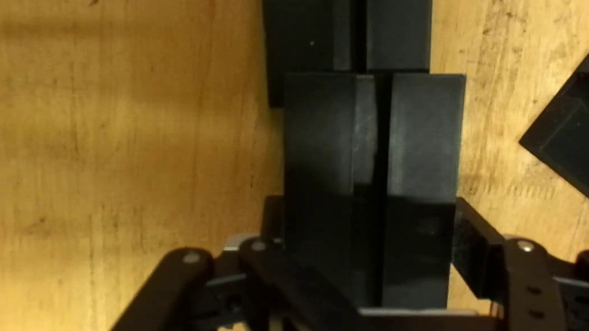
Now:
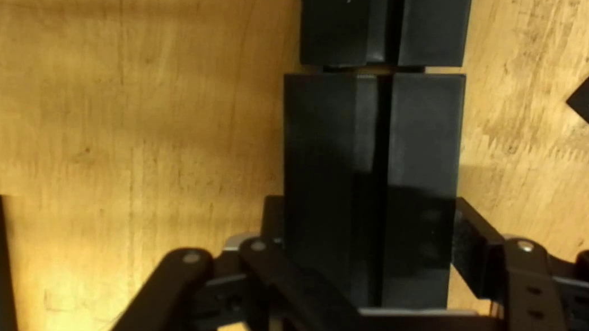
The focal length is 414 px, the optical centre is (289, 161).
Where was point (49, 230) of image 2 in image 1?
[4, 307]
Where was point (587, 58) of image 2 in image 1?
[534, 100]
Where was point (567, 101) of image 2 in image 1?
[519, 141]
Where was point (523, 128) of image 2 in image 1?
[481, 169]
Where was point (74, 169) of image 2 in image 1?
[28, 240]
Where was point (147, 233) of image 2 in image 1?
[110, 300]
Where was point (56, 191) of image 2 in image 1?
[10, 265]
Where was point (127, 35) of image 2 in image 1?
[80, 101]
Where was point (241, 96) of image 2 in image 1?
[201, 155]
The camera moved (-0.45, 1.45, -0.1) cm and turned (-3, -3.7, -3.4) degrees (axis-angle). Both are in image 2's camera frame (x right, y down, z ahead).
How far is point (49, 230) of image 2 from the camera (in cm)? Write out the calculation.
Match in image 1: (4, 307)
Lens distortion: small
Corrected for the turn = (4, 307) rotated by (3, 3.7, 3.4) degrees = (39, 262)
Parallax in y = 262 - 230 = 32 px
Pixels from centre = 262 - 161 = 101 px
Depth = (focal length * move down - pixels from centre * move ahead) / parallax = (414 * 1.45 - 101 * (-0.1)) / 32 = (600.3 - (-10.1)) / 32 = 610.4 / 32 = 19.1 cm
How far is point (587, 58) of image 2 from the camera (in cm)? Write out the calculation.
Match in image 1: (534, 100)
Lens distortion: small
Corrected for the turn = (534, 100) rotated by (3, 3.7, 3.4) degrees = (578, 91)
Parallax in y = 91 - 58 = 33 px
Pixels from centre = 91 - 161 = -70 px
Depth = (focal length * move down - pixels from centre * move ahead) / parallax = (414 * 1.45 - (-70) * (-0.1)) / 33 = (600.3 - 7) / 33 = 593.3 / 33 = 18.0 cm
